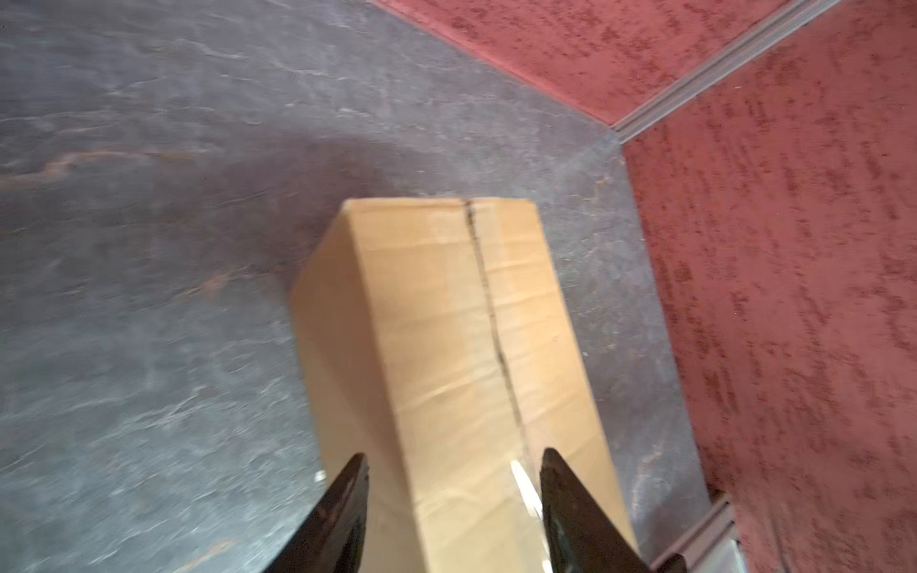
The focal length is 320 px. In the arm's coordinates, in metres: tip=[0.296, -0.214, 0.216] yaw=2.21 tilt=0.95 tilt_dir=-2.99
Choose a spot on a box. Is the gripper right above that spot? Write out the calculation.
Box: at (444, 375)
Spot straight below the gripper: (381, 451)
Gap right in the picture ≈ 0.023 m
Gap up in the picture ≈ 0.030 m
Picture right, in the arm's axes = (cos(yaw), sin(yaw)) = (cos(2.21), sin(2.21)) = (-0.597, 0.803)
Picture up, in the arm's axes = (-sin(yaw), cos(yaw)) = (-0.803, -0.597)
Move = gap right · picture right + gap up · picture up = 0.023 · (-0.597, 0.803) + 0.030 · (-0.803, -0.597) = (-0.038, 0.001) m
Goal = tip + move = (0.296, -0.214) + (-0.038, 0.001) = (0.258, -0.213) m
Distance to move = √((-0.038)² + 0.001²) = 0.038 m
Lined up (within 0.02 m)? 0.038 ≥ 0.02, so no
